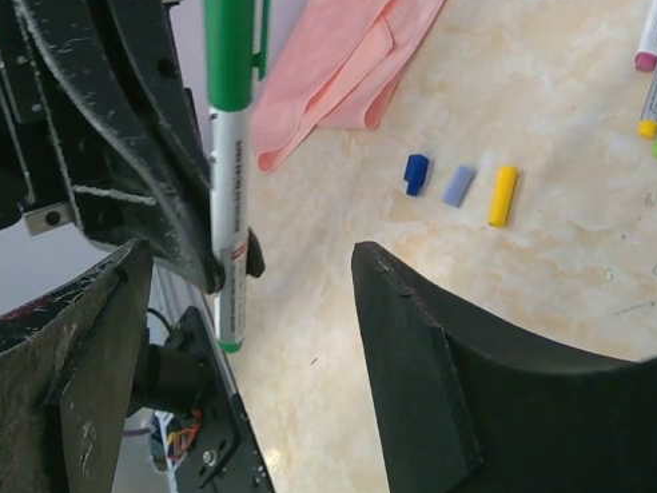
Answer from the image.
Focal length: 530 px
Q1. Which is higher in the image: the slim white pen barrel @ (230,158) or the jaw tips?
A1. the slim white pen barrel @ (230,158)

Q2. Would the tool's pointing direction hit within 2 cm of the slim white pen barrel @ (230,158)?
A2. nope

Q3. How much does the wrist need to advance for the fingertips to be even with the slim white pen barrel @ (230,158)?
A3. 0.009 m

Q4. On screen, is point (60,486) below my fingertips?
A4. yep

